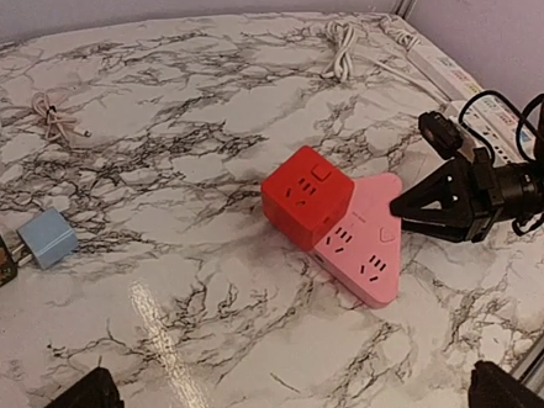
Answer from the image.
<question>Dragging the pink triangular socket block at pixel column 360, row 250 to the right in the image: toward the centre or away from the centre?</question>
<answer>away from the centre</answer>
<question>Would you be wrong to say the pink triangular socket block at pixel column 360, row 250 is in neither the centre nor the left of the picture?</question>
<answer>no</answer>
